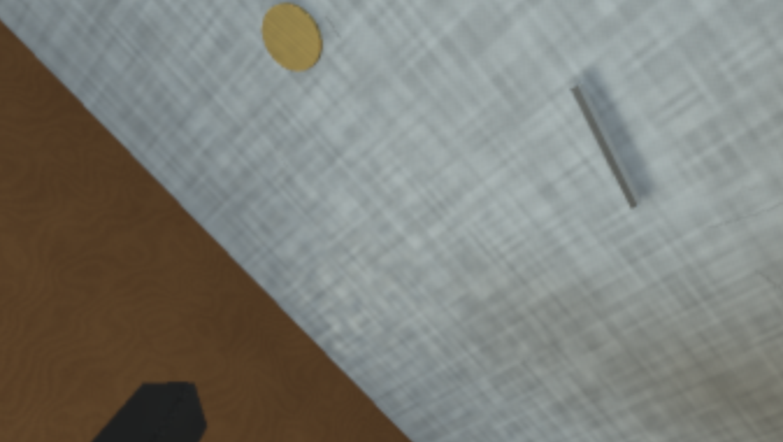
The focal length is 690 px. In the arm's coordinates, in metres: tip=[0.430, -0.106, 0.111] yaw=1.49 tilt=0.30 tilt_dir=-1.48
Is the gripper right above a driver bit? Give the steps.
Driver bit: at (605, 145)
Going straight down, the gripper lands at: (621, 129)
Offset right in the picture: about -0.005 m
Offset up in the picture: about -0.004 m
Picture right, in the arm's axes = (cos(yaw), sin(yaw)) = (cos(1.49), sin(1.49)) = (0.081, 0.997)
Picture up, in the arm's axes = (-sin(yaw), cos(yaw)) = (-0.997, 0.081)
Move = offset right * picture right + offset up * picture up = -0.005 * (0.081, 0.997) + (-0.004) * (-0.997, 0.081) = (0.004, -0.005) m
New position = tip + move = (0.430, -0.106) + (0.004, -0.005) = (0.434, -0.111) m
Length of the move = sqrt(0.004^2 + (-0.005)^2) = 0.006 m
Lined up (within 0.02 m)? 0.006 < 0.02, so yes
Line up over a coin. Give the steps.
Coin: at (291, 36)
Going straight down, the gripper lands at: (621, 129)
Offset right in the picture: about -0.115 m
Offset up in the picture: about 0.025 m
Picture right, in the arm's axes = (cos(yaw), sin(yaw)) = (cos(1.49), sin(1.49)) = (0.081, 0.997)
Picture up, in the arm's axes = (-sin(yaw), cos(yaw)) = (-0.997, 0.081)
Move = offset right * picture right + offset up * picture up = -0.115 * (0.081, 0.997) + 0.025 * (-0.997, 0.081) = (-0.034, -0.113) m
New position = tip + move = (0.430, -0.106) + (-0.034, -0.113) = (0.396, -0.219) m
Length of the move = sqrt((-0.034)^2 + (-0.113)^2) = 0.118 m
Lined up to begin with (within 0.02 m)? 0.118 >= 0.02, so no
